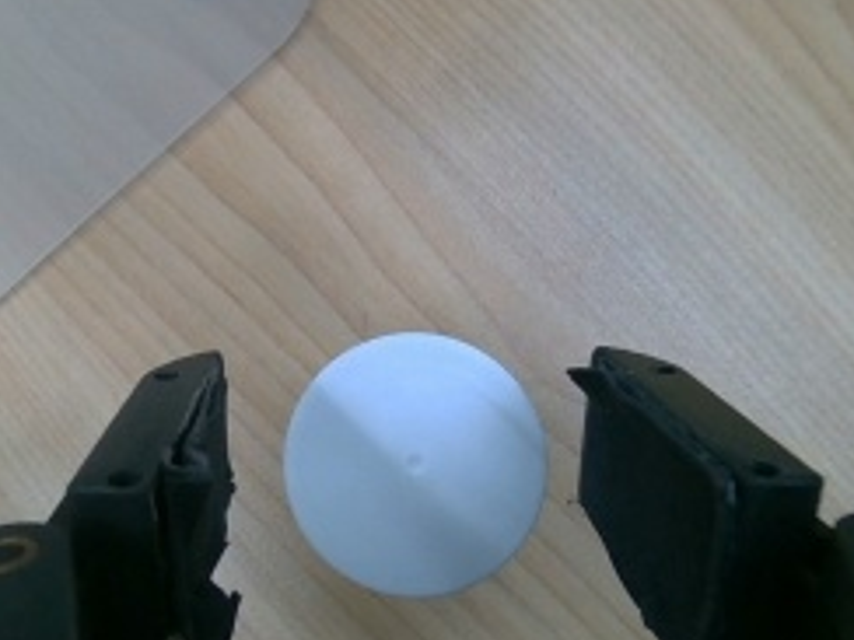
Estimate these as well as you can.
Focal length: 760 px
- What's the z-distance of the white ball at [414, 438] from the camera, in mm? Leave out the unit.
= 112
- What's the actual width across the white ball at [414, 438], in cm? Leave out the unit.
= 3.8
